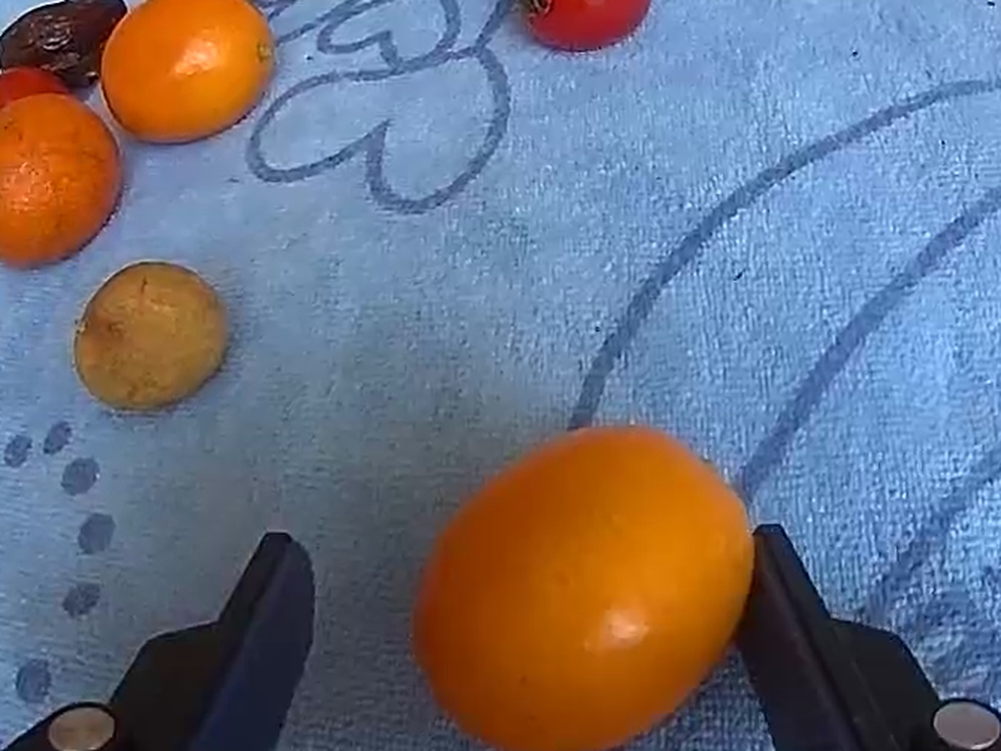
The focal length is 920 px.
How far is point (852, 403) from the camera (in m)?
0.135
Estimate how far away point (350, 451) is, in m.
0.148
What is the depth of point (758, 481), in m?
0.132
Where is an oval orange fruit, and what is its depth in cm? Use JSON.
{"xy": [583, 590], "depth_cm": 9.5}
